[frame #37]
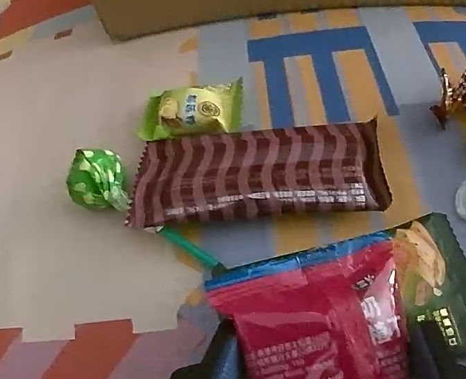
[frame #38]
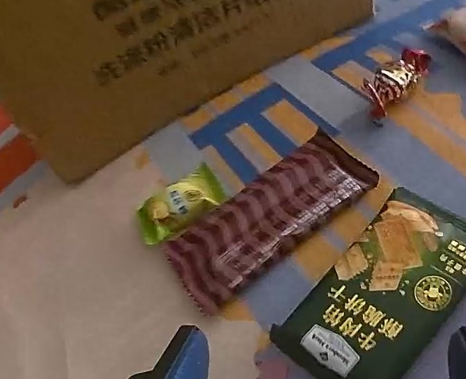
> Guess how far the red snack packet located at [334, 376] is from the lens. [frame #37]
10.4 cm
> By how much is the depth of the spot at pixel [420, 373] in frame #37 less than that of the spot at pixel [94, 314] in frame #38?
10.0 cm
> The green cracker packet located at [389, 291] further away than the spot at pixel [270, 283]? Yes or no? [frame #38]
no
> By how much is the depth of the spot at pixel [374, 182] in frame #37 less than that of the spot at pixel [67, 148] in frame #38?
8.9 cm
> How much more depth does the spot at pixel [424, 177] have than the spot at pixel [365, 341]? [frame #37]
4.5 cm
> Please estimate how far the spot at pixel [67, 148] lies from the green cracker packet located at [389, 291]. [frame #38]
18.7 cm
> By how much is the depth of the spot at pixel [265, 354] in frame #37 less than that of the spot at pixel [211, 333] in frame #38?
5.9 cm
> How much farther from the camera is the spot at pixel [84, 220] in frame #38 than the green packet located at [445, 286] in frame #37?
11.1 cm
